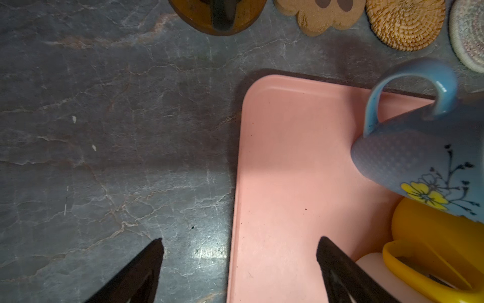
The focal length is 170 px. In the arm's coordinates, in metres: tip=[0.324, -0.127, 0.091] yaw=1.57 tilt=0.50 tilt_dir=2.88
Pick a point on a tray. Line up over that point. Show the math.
Tray: pixel (305, 196)
Where the gripper would land: (227, 204)
Error right in the picture ≈ 0.084 m
Error up in the picture ≈ 0.006 m
Picture right, in the arm's axes = (cos(yaw), sin(yaw)) = (cos(1.57), sin(1.57)) = (0.001, 1.000)
Picture up, in the arm's axes = (-sin(yaw), cos(yaw)) = (-1.000, 0.001)
Move = error right · picture right + error up · picture up = 0.084 · (0.001, 1.000) + 0.006 · (-1.000, 0.001) = (-0.006, 0.084) m
Target = tip + move = (0.324, -0.127) + (-0.006, 0.084) = (0.318, -0.043) m
Length of the move = √((-0.006)² + 0.084²) = 0.084 m
Already lined up (within 0.02 m)? 0.084 ≥ 0.02, so no
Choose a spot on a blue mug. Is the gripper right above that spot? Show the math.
Blue mug: pixel (419, 153)
Where the gripper would land: (227, 204)
Error right in the picture ≈ 0.127 m
Error up in the picture ≈ 0.049 m
Picture right, in the arm's axes = (cos(yaw), sin(yaw)) = (cos(1.57), sin(1.57)) = (0.001, 1.000)
Picture up, in the arm's axes = (-sin(yaw), cos(yaw)) = (-1.000, 0.001)
Move = error right · picture right + error up · picture up = 0.127 · (0.001, 1.000) + 0.049 · (-1.000, 0.001) = (-0.049, 0.127) m
Target = tip + move = (0.324, -0.127) + (-0.049, 0.127) = (0.275, 0.000) m
Length of the move = √((-0.049)² + 0.127²) = 0.136 m
Lined up (within 0.02 m)? 0.136 ≥ 0.02, so no
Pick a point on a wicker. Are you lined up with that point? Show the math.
Wicker: pixel (407, 22)
Where the gripper would land: (227, 204)
Error right in the picture ≈ 0.212 m
Error up in the picture ≈ 0.193 m
Picture right, in the arm's axes = (cos(yaw), sin(yaw)) = (cos(1.57), sin(1.57)) = (0.001, 1.000)
Picture up, in the arm's axes = (-sin(yaw), cos(yaw)) = (-1.000, 0.001)
Move = error right · picture right + error up · picture up = 0.212 · (0.001, 1.000) + 0.193 · (-1.000, 0.001) = (-0.193, 0.212) m
Target = tip + move = (0.324, -0.127) + (-0.193, 0.212) = (0.131, 0.085) m
Length of the move = √((-0.193)² + 0.212²) = 0.287 m
Lined up (within 0.02 m)? 0.287 ≥ 0.02, so no
